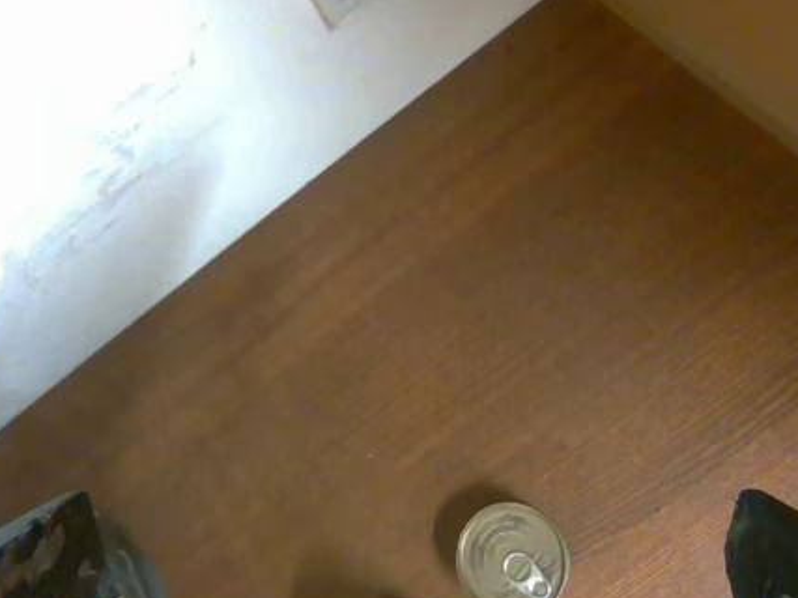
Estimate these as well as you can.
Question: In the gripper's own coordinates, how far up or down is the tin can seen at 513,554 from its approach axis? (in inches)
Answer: down: 10.1

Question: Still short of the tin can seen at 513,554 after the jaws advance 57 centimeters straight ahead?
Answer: No

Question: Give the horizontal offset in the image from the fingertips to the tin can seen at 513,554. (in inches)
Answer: right: 2.5

